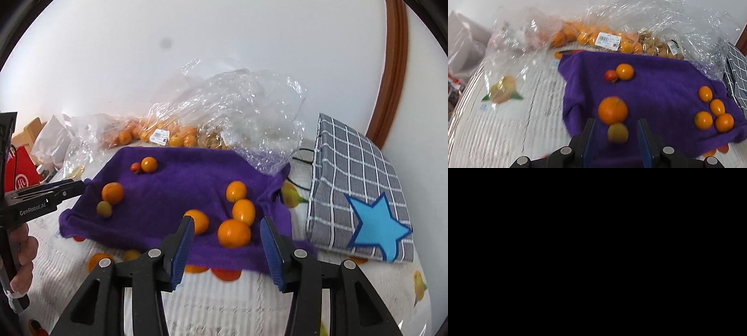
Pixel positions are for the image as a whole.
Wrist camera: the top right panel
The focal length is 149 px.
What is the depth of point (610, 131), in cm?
17.9
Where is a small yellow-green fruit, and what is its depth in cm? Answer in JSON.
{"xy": [617, 132], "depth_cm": 17.7}
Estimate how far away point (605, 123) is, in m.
0.198
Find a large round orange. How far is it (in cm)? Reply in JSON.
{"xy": [613, 110], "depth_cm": 19.4}
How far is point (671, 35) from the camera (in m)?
0.356
